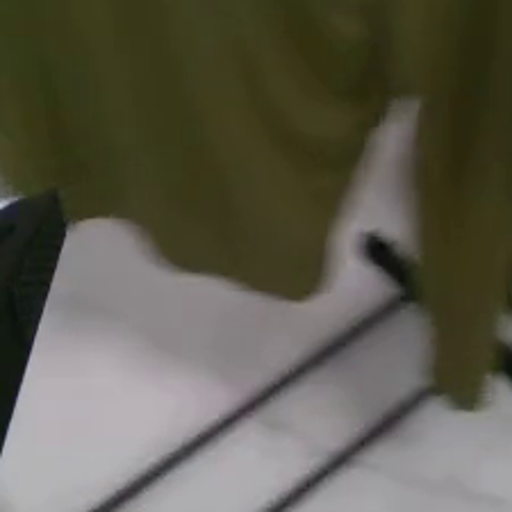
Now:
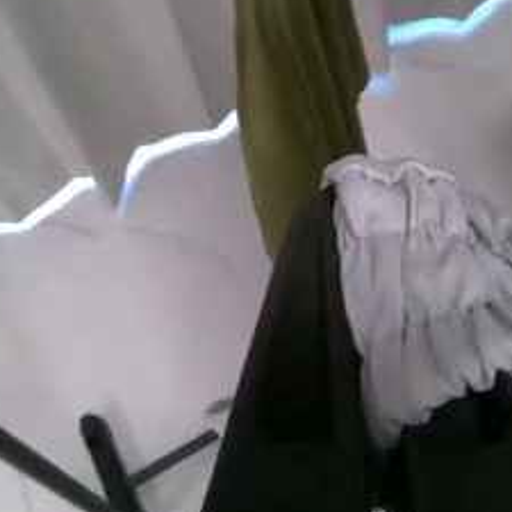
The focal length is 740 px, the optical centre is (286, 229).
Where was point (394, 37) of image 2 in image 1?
hidden
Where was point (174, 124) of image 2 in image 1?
hidden
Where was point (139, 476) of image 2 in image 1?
out of view
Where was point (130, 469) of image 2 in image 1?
out of view
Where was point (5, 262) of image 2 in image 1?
out of view
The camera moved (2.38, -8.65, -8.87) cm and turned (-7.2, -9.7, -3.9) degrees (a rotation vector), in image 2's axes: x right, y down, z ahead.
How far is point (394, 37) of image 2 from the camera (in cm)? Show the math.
Match in image 1: hidden, so can't triangulate
Depth by eye ≈ 150.5 cm
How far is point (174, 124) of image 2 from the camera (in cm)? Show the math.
Match in image 1: hidden, so can't triangulate
Depth by eye ≈ 141.8 cm
